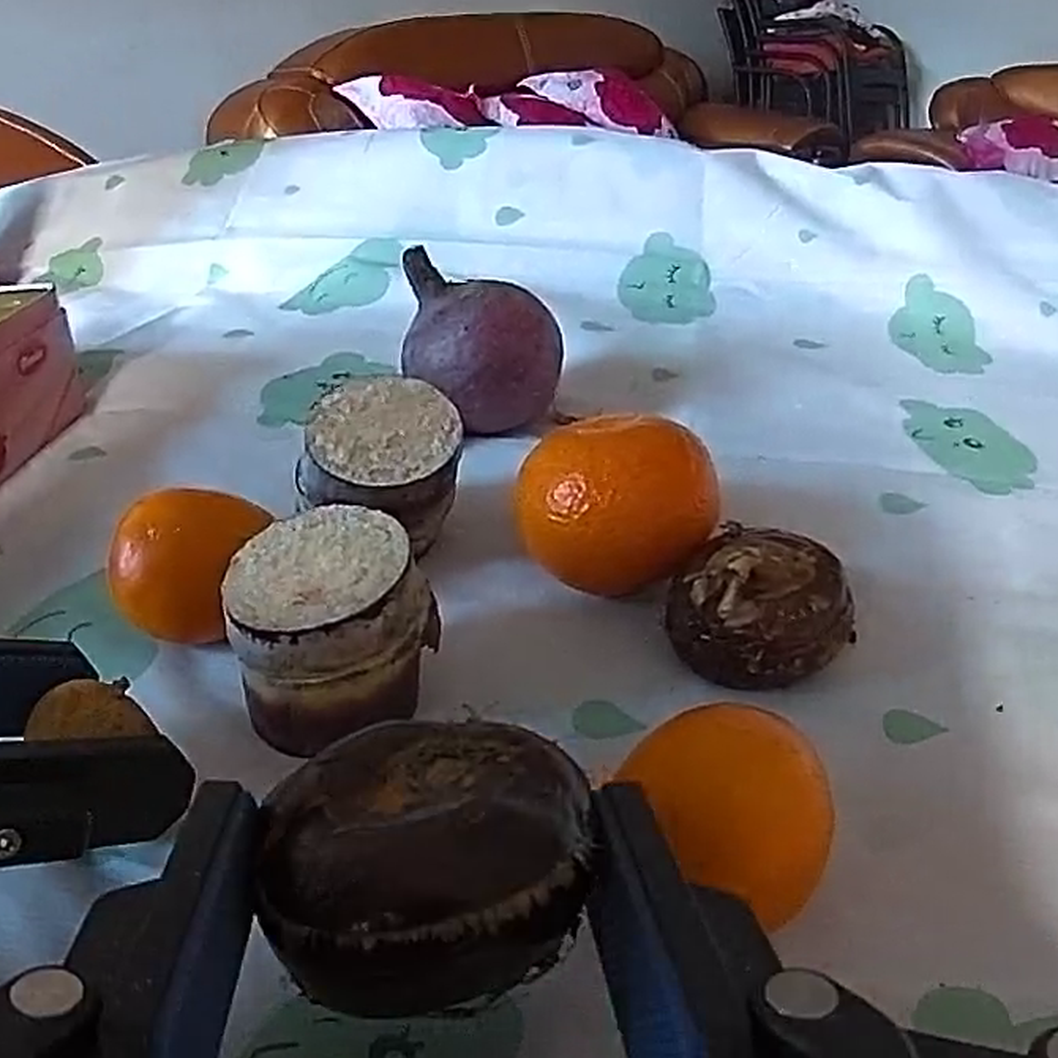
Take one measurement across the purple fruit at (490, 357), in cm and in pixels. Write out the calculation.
Real span ≈ 4.7 cm
Endpoints: (410, 327), (556, 383)
Span in pixels = √((556 − 410)² + (383 − 327)²) = 156 px
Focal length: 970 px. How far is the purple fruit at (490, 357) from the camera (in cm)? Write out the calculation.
Distance from the camera = focal length × real span / span in pixels = 970 × 4.7 / 156 = 29.2 cm
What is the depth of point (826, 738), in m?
0.175
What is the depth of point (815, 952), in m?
0.135
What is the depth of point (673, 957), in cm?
8.2
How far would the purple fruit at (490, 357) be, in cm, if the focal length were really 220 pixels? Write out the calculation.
Distance from the camera = focal length × real span / span in pixels = 220 × 4.7 / 156 = 6.6 cm
